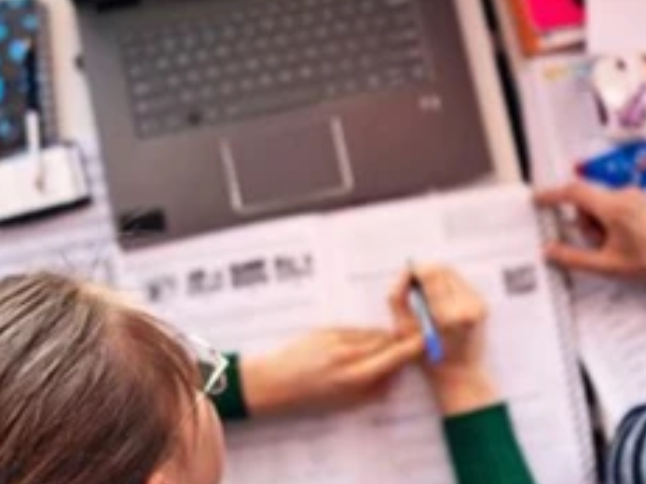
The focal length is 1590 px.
Operator: So how long's the laptop keyboard?
1: 1.8 feet 2: 0.5 feet 3: 0.9 feet
Robot: 3
